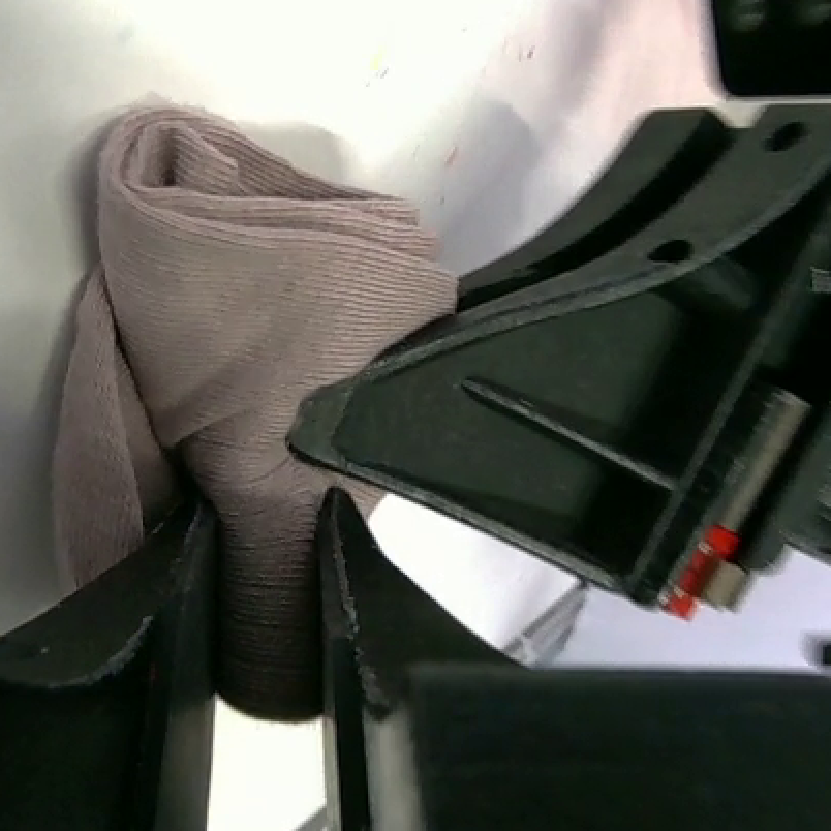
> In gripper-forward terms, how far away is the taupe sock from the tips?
10 millimeters.
